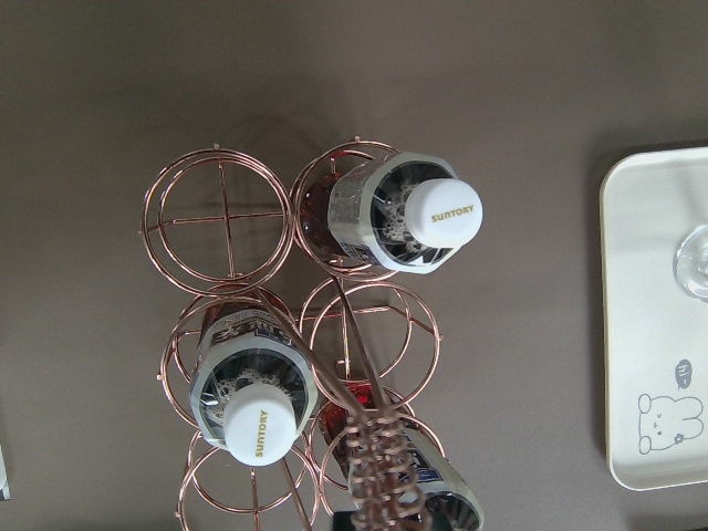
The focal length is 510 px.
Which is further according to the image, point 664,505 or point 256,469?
point 664,505

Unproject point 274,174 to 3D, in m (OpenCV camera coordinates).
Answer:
(-0.065, -0.077, 0.423)

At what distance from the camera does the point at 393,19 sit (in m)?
0.41

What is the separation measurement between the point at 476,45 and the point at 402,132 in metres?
0.09

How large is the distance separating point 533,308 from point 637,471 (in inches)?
7.56

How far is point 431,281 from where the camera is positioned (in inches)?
17.51

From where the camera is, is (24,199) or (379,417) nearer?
(379,417)

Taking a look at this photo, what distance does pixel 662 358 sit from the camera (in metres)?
0.47

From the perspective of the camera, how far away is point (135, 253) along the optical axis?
0.42m

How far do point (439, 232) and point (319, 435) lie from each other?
0.912 feet

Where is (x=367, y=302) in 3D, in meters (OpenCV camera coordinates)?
(0.011, 0.029, 0.444)

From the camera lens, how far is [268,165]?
42.2 centimetres

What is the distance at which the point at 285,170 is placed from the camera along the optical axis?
424mm

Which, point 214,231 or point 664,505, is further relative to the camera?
point 664,505

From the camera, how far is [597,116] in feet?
1.42

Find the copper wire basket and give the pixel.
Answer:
(222, 217)

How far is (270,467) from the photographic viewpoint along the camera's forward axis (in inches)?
18.09

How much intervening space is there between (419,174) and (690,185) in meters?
0.31
